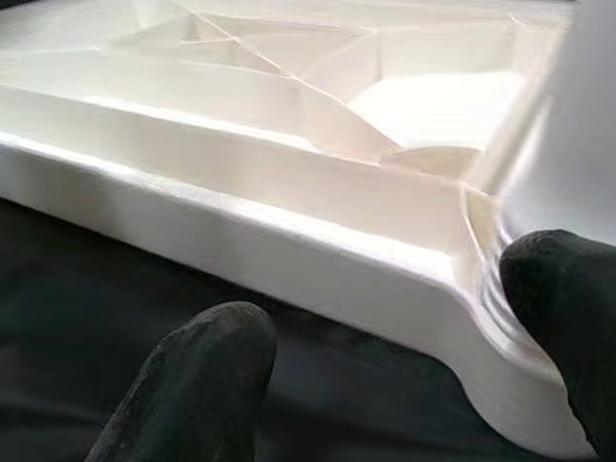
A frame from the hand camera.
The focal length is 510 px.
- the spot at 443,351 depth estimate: 13.7 centimetres
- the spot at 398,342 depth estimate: 15.0 centimetres
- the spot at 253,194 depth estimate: 15.6 centimetres
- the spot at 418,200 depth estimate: 12.9 centimetres
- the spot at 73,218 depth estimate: 21.0 centimetres
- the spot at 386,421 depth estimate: 13.3 centimetres
